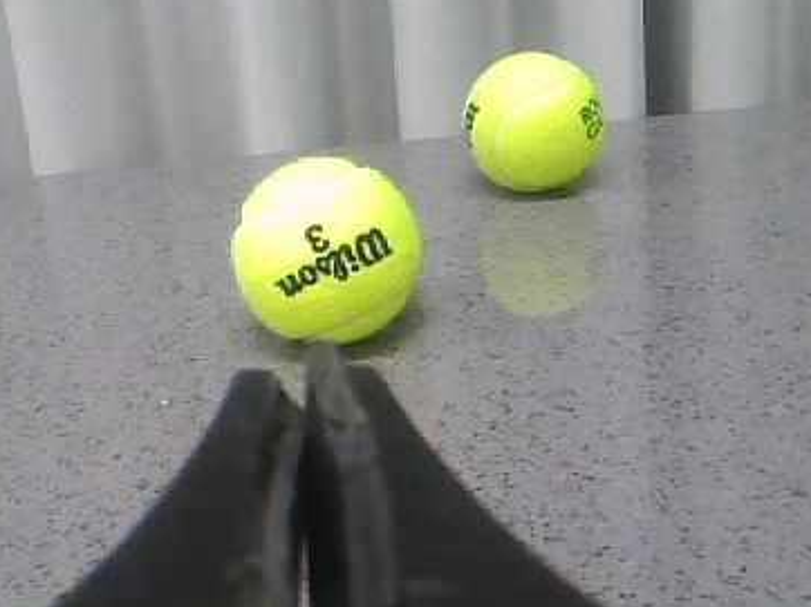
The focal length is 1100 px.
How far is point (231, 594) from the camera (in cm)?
7.3
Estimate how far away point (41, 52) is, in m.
0.660
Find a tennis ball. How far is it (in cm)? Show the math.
Location: (325, 238)
Edge pixels: (231, 249), (420, 249)
Size in pixels = 420 - 231 = 189 px
True size ≈ 6.7 cm
Distance = focal length · true size / size in pixels = 1100 · 6.7 / 189 = 39.0 cm
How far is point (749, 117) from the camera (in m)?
0.638
